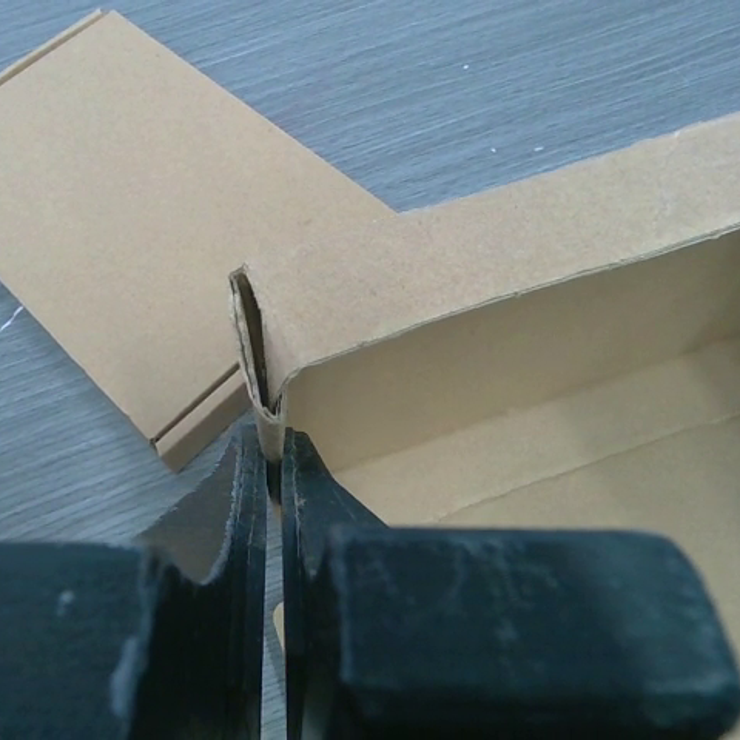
1. Say whether the arm needs to shift left or right to align with the box at pixel (x=102, y=173).
left
2. How far must the jaws travel forward to reach the level of the box at pixel (x=102, y=173) (millimeters)? Number only.
151
